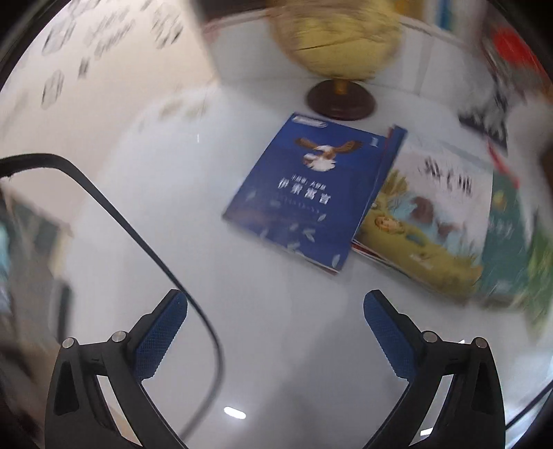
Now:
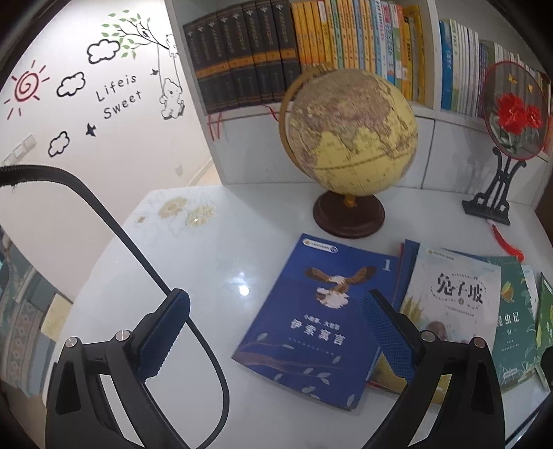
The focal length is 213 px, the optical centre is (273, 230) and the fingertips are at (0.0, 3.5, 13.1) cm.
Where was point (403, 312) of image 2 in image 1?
[389, 182]
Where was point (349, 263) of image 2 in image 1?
[338, 136]
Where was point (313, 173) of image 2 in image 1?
[298, 56]
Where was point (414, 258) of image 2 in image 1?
[402, 140]
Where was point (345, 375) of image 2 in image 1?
[330, 233]
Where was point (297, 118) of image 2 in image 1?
[284, 11]
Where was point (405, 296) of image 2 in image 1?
[391, 168]
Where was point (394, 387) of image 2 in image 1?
[381, 251]
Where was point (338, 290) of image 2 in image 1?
[325, 157]
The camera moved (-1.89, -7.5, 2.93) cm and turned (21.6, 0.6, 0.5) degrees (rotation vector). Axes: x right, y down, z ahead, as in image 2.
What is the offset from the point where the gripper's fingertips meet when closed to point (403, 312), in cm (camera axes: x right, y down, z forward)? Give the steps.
In image 1: (389, 182)
Lens distortion: too large to triangulate
Estimated depth ≈ 21.7 cm
Right of the camera ≈ 16.3 cm
Down from the camera ≈ 10.3 cm
Offset = (right, down, depth) - fingertips = (16.3, 10.3, 21.7) - (0.0, 3.5, 13.1) = (16.3, 6.8, 8.6) cm
Between the fingers? no
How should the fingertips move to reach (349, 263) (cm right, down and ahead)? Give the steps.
In image 1: (338, 136)
Lens distortion: too large to triangulate
Estimated depth ≈ 30.0 cm
Right of the camera ≈ 11.3 cm
Down from the camera ≈ 4.8 cm
Offset = (right, down, depth) - fingertips = (11.3, 4.8, 30.0) - (0.0, 3.5, 13.1) = (11.3, 1.3, 16.9) cm
Between the fingers? no
